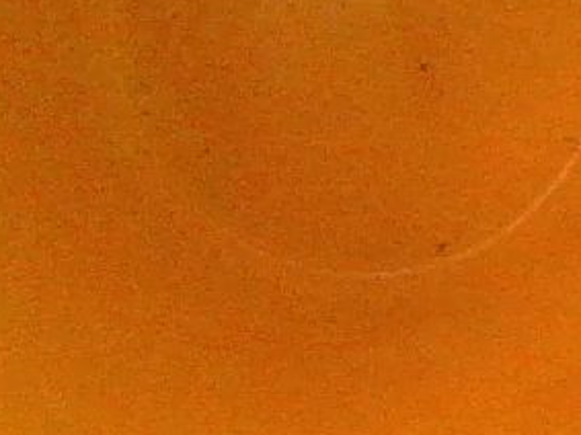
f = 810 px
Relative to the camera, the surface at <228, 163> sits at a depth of 0.103 m.
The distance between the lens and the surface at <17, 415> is 0.066 m.
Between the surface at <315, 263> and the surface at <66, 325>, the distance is 0.036 m.
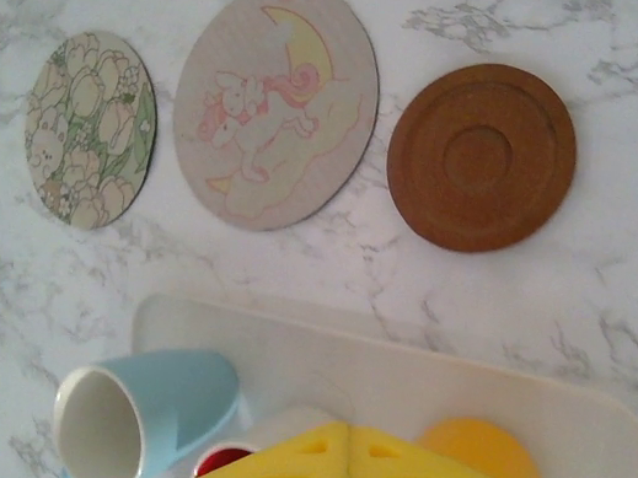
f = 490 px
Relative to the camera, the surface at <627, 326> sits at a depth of 0.248 m.
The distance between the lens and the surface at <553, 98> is 0.259 m.
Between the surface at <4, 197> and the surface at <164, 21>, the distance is 0.270 m.
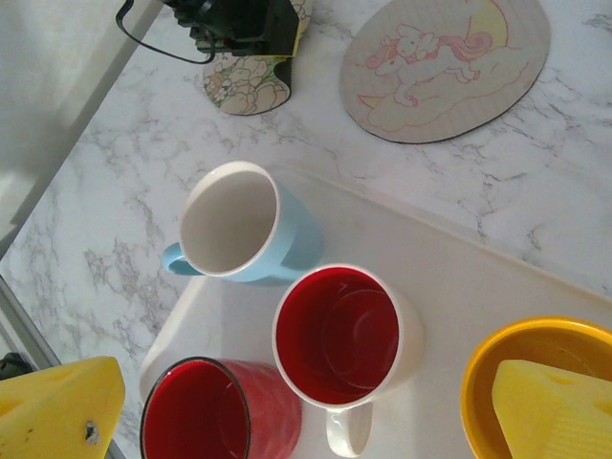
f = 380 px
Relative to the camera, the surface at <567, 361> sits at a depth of 0.230 m.
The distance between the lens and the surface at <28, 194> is 0.600 m.
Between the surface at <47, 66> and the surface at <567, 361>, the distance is 0.706 m.
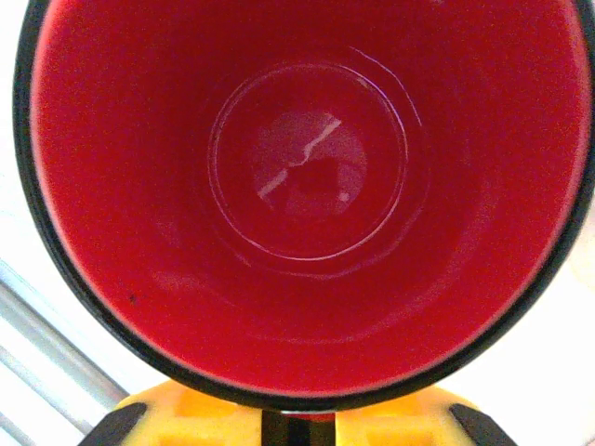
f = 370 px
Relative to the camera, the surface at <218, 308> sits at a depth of 0.080 m.
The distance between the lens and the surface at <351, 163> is 0.134 m.
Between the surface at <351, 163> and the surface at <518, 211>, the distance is 0.075 m.
